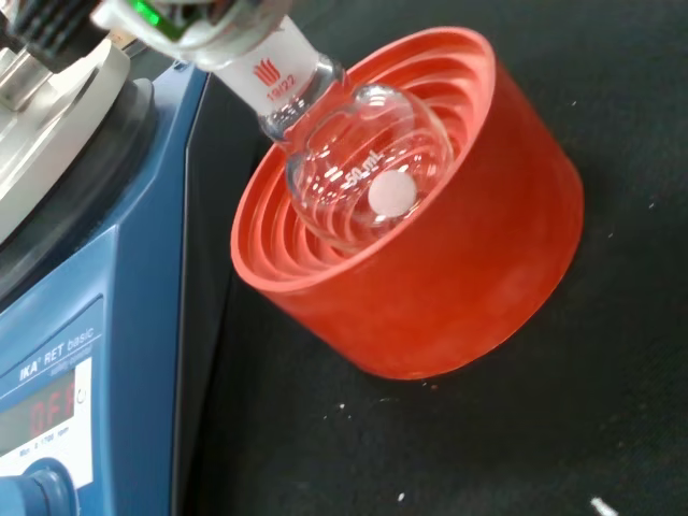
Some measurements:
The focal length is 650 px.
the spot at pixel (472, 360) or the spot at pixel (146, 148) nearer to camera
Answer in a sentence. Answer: Depth-wise, of the spot at pixel (472, 360) and the spot at pixel (146, 148), the nearer is the spot at pixel (472, 360).
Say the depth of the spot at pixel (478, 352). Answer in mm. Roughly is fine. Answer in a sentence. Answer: From where the picture was taken, the spot at pixel (478, 352) is about 174 millimeters away.
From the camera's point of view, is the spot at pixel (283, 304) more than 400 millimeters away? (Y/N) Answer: N
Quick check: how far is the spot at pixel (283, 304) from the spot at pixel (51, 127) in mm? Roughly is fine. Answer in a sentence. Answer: Measured in 3D, the distance from the spot at pixel (283, 304) to the spot at pixel (51, 127) is 139 millimeters.
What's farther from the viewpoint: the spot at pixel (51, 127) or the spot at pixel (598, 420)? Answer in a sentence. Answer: Comparing the spot at pixel (51, 127) with the spot at pixel (598, 420), the object at greater depth is the spot at pixel (51, 127).
